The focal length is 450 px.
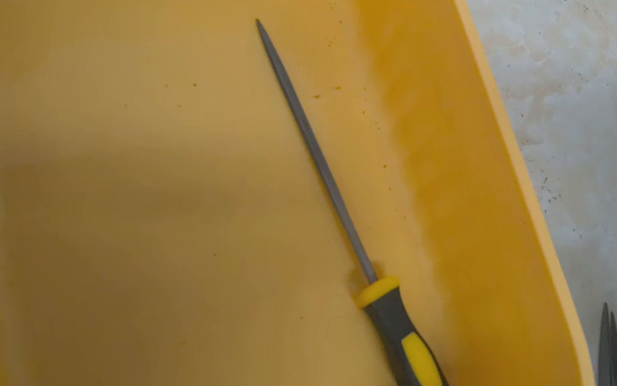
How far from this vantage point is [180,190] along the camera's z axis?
0.172 meters

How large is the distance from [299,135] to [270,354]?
78 mm

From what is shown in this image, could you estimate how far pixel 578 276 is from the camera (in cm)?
21.7

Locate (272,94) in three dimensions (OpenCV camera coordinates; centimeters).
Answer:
(-1.3, -3.8, 19.1)

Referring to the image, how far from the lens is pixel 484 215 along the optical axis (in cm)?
15.3

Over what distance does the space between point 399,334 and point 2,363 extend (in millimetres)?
115

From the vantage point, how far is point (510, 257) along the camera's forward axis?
14.5cm

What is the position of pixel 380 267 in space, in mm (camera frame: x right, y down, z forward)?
(31, 29, 183)

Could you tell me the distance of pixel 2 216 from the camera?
0.158 m

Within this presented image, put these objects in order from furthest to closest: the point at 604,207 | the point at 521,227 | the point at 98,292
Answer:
the point at 604,207 → the point at 98,292 → the point at 521,227

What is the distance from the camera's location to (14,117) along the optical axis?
0.166m

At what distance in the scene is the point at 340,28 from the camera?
0.679 feet

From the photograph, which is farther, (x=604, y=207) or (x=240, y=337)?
(x=604, y=207)

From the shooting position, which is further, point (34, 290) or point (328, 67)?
point (328, 67)

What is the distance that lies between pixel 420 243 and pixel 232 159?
0.082 m

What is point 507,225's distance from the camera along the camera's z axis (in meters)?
0.144

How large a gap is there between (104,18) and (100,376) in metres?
0.112

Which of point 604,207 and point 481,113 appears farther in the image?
point 604,207

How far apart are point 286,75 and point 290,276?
7.6 centimetres

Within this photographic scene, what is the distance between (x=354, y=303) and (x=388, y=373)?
28 millimetres

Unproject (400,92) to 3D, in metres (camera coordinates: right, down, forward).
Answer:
(0.040, -0.040, 0.187)

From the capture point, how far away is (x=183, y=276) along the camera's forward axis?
16.6cm

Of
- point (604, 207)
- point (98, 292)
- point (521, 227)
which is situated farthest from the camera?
point (604, 207)
